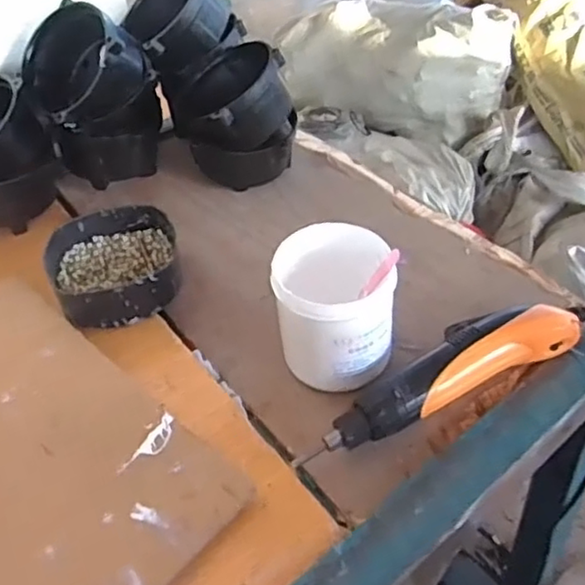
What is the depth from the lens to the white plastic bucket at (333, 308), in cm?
51.5
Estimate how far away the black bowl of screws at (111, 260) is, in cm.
61.0
